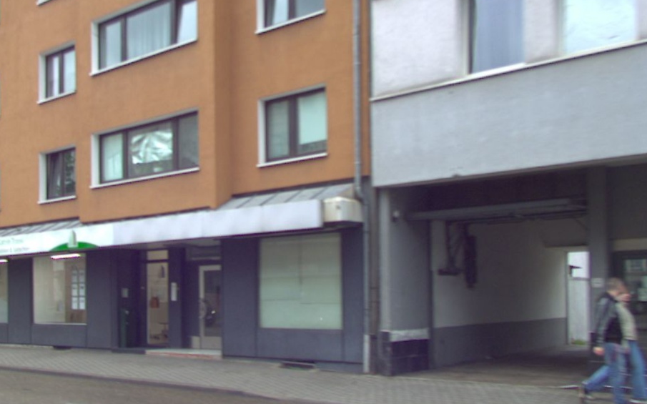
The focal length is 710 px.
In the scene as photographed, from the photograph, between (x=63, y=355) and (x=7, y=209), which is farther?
(x=7, y=209)

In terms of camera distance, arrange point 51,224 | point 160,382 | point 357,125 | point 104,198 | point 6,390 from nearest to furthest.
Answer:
point 6,390, point 160,382, point 357,125, point 104,198, point 51,224

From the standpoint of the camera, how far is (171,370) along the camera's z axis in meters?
14.4

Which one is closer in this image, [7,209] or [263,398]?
[263,398]

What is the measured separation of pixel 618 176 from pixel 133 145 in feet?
33.4

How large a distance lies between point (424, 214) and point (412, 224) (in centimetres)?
49

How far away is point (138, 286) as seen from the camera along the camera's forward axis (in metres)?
18.0

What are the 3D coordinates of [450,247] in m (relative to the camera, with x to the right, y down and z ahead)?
(2.59, 0.95, 15.69)

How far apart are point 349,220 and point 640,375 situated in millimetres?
5093

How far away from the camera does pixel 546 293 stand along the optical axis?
70.8 ft

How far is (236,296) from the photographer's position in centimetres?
1526

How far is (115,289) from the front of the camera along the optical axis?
17344 millimetres

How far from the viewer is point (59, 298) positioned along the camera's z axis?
20014 millimetres

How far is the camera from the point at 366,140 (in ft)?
45.5

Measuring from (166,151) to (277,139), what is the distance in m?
2.66

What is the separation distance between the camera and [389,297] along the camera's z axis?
13438mm

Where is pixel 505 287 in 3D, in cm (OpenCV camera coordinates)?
(439, 208, 1861)

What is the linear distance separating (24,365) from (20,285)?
415 centimetres

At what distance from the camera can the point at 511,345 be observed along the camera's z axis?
18784mm

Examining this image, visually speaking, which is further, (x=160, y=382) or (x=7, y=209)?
(x=7, y=209)

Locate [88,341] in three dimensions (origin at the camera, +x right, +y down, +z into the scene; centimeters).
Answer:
(-608, 348, 1761)

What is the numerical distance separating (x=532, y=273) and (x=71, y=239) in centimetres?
1233

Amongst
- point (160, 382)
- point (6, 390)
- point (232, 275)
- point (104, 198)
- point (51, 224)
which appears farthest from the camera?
point (51, 224)
